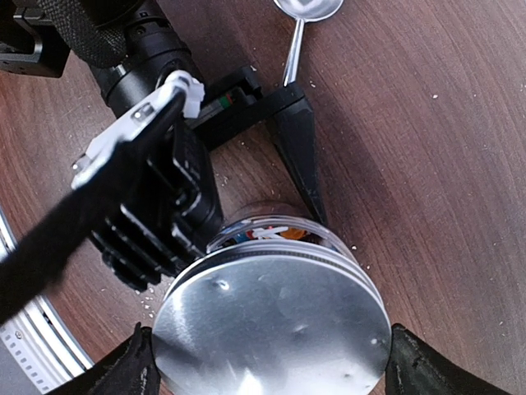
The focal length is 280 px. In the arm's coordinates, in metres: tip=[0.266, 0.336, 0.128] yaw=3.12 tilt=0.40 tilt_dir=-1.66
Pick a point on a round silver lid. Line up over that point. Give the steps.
Round silver lid: at (273, 317)
Where the gripper would land: (271, 345)
Error right in the picture ≈ 0.000 m
Error up in the picture ≈ 0.019 m
Picture right, in the arm's axes = (cos(yaw), sin(yaw)) = (cos(3.12), sin(3.12)) = (-1.000, 0.022)
Picture up, in the arm's axes = (-sin(yaw), cos(yaw)) = (-0.022, -1.000)
Move = error right · picture right + error up · picture up = 0.000 · (-1.000, 0.022) + 0.019 · (-0.022, -1.000) = (0.000, -0.019) m
Goal = tip + move = (0.266, 0.336) + (0.000, -0.019) = (0.266, 0.317) m
Distance to move = √(0.000² + (-0.019)²) = 0.019 m
Lined up before the move (within 0.02 m)? 0.019 < 0.02, so yes
